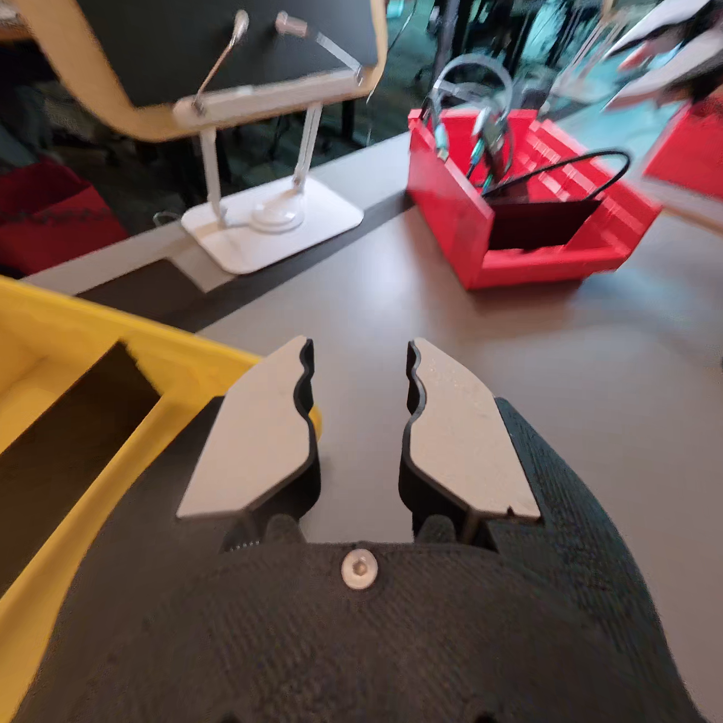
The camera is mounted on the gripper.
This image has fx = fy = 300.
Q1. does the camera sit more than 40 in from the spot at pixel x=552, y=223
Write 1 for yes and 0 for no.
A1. 0

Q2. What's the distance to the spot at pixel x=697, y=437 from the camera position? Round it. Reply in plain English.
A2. Along the camera's viewing axis, the spot at pixel x=697, y=437 is 12 in out.

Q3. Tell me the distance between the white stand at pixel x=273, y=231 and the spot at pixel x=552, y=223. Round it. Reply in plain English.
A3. The distance from the white stand at pixel x=273, y=231 to the spot at pixel x=552, y=223 is 15 in.

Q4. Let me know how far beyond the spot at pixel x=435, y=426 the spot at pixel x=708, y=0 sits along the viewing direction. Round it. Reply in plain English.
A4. Depth-wise, the spot at pixel x=708, y=0 exceeds the spot at pixel x=435, y=426 by 9 in.

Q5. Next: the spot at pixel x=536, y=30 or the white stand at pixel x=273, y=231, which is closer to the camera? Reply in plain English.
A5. From the camera's viewpoint, the closer of the spot at pixel x=536, y=30 and the white stand at pixel x=273, y=231 is the white stand at pixel x=273, y=231.

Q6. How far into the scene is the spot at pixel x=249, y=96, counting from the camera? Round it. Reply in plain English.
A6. From the look of it, the spot at pixel x=249, y=96 is 11 in from the camera.

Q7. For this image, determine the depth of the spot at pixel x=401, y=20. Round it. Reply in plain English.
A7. The spot at pixel x=401, y=20 sits 185 in from the camera.

